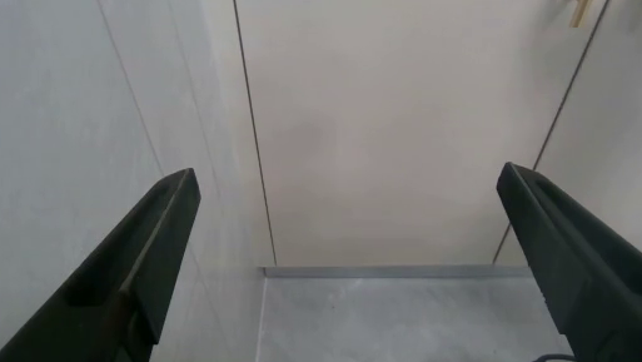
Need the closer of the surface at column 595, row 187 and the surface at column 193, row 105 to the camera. The surface at column 193, row 105.
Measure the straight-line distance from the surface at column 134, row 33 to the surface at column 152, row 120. 5.5 cm.
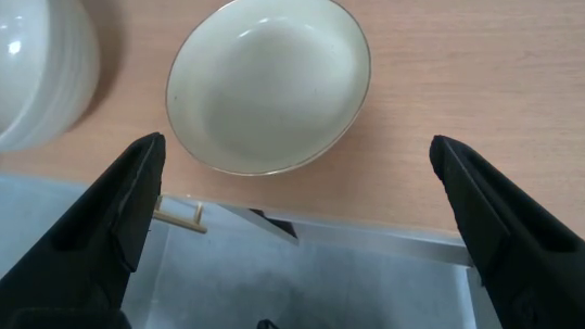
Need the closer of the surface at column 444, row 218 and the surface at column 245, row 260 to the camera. The surface at column 444, row 218.
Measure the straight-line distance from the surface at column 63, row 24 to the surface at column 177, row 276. 95.0 cm.
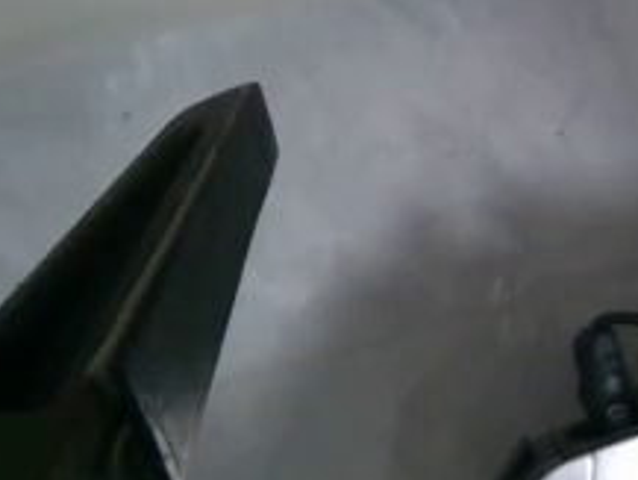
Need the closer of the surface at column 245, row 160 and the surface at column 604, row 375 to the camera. The surface at column 245, row 160.
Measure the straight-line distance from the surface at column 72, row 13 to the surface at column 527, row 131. 31.4 cm.
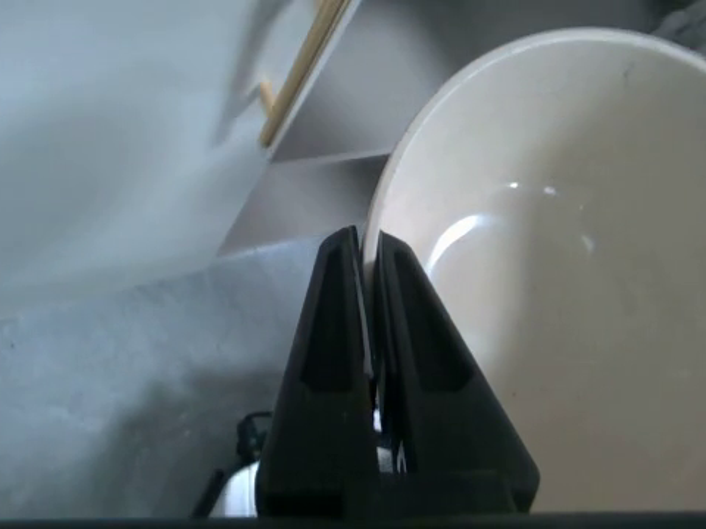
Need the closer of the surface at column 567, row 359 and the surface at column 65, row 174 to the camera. The surface at column 567, row 359.
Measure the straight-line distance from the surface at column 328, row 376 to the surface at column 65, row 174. 31.3 cm.
